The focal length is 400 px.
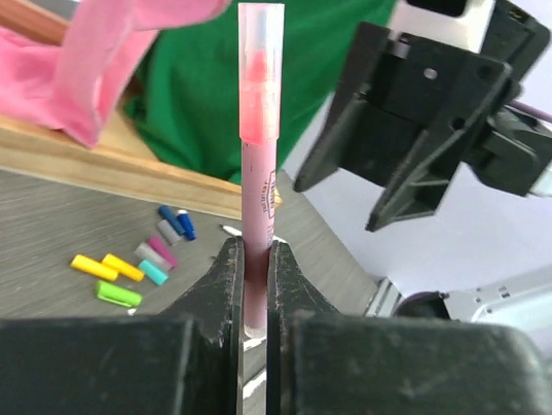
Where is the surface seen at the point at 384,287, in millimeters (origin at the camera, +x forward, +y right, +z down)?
(811, 216, 159)

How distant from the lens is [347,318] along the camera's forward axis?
35 millimetres

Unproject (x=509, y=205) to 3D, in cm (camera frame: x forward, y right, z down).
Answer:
(73.2, 41.6, -0.4)

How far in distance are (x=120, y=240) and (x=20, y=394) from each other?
1.326ft

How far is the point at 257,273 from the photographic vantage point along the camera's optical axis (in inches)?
5.33

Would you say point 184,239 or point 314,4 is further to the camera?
point 184,239

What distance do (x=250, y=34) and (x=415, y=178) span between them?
0.505 feet

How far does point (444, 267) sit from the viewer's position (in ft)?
2.65

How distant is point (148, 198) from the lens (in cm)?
47.1

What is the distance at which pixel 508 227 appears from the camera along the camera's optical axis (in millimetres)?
741

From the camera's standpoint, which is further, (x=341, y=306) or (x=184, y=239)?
(x=341, y=306)

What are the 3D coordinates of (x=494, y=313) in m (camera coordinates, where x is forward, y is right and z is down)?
(0.463, 0.247, 0.120)

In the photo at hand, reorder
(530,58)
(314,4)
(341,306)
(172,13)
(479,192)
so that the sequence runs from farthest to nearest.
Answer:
1. (479,192)
2. (341,306)
3. (314,4)
4. (530,58)
5. (172,13)

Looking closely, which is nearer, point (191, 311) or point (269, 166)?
point (191, 311)

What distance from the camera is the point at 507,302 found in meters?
0.46

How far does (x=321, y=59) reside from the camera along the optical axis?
43.4 cm

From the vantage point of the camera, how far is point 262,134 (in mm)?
120

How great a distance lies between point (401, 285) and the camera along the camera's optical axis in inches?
33.55

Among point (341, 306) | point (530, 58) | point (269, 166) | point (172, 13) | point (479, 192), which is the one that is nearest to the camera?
point (269, 166)

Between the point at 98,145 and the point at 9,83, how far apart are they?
131 millimetres

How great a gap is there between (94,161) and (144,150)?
133 mm

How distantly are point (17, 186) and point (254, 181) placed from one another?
0.33m

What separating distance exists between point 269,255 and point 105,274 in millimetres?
279
